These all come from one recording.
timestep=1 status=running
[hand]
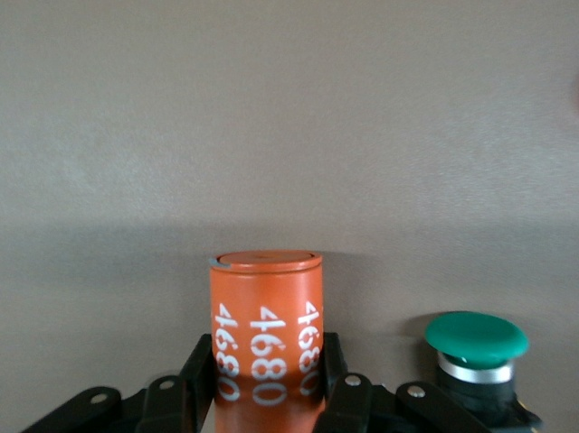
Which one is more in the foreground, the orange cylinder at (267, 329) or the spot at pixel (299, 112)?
the orange cylinder at (267, 329)
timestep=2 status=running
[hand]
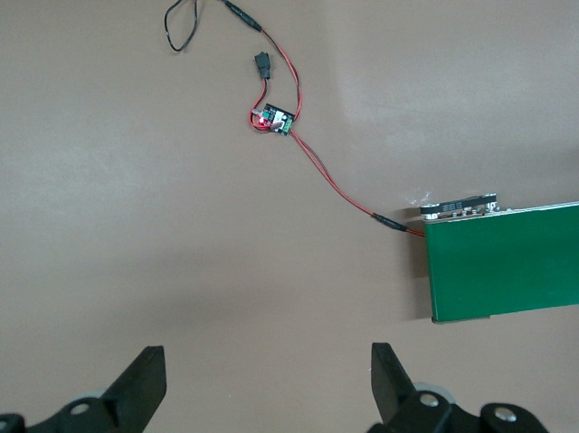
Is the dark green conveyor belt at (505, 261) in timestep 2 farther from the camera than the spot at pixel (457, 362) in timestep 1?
yes
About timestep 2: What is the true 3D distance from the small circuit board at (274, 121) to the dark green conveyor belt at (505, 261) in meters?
0.401 m
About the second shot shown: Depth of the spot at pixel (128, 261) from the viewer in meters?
0.589 m
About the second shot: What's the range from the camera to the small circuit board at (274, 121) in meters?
0.545 m
